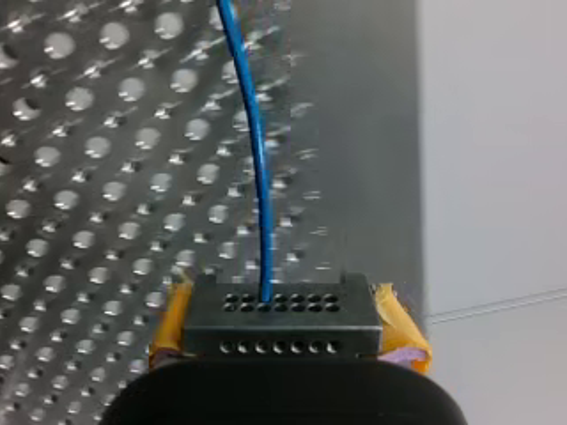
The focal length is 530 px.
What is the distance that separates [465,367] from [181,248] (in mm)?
213

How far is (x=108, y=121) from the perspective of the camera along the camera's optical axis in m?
0.209

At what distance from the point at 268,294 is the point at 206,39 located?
4.73 inches

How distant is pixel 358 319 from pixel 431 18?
16.3cm

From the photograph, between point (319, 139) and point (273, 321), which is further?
point (319, 139)

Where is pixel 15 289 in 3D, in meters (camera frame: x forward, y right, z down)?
(0.239, -0.121, 0.035)

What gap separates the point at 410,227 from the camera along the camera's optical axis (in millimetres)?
253

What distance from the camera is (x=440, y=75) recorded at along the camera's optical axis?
0.789 feet

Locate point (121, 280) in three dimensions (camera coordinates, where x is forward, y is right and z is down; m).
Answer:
(0.245, -0.075, 0.032)

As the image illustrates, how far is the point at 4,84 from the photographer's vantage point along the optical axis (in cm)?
19.6

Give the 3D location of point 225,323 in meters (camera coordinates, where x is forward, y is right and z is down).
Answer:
(0.105, -0.011, 0.022)

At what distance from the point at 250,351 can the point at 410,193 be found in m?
0.156

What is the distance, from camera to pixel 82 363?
0.267 meters

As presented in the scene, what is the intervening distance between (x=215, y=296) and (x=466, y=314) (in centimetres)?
24.7

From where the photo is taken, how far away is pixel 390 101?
0.723ft

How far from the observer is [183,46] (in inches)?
7.82

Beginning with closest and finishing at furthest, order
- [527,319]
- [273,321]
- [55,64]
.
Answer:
[273,321]
[55,64]
[527,319]

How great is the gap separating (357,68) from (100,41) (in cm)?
9.7

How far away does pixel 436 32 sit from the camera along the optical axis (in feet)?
0.753

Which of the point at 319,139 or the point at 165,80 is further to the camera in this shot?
the point at 319,139

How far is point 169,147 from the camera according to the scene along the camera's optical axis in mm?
217

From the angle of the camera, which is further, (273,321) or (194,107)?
(194,107)

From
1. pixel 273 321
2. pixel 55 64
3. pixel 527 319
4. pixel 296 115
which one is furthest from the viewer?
pixel 527 319
